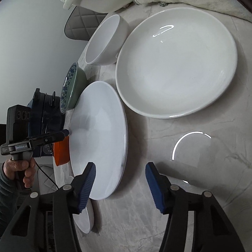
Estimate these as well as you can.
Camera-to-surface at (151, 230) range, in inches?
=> 5.0 inches.
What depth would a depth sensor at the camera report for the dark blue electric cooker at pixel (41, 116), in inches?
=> 15.3 inches.
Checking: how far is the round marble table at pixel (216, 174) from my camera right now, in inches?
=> 3.4 inches.
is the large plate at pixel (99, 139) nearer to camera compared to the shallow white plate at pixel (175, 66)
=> No.
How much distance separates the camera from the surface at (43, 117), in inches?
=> 15.6 inches.
